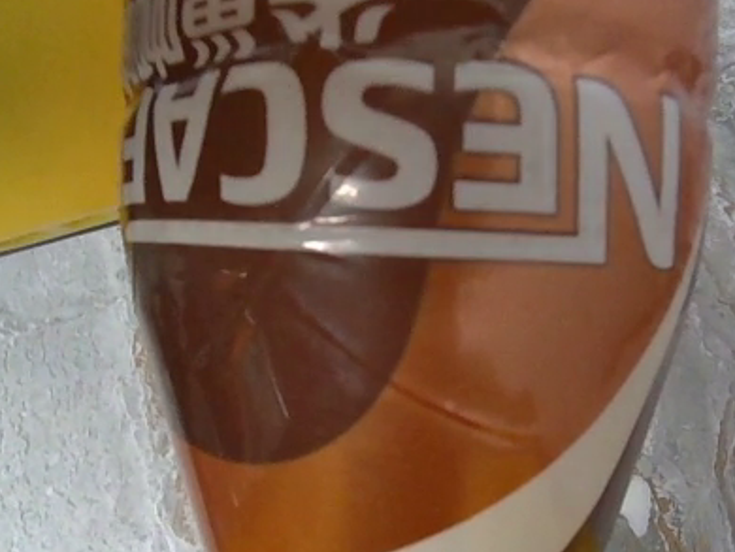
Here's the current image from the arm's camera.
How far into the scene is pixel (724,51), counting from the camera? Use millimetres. 358 mm
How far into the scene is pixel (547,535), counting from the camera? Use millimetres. 55 mm
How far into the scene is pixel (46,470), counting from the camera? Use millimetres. 301 mm
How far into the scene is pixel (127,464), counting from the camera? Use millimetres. 297 mm
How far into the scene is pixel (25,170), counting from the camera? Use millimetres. 115 mm
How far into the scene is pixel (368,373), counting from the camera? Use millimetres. 50 mm
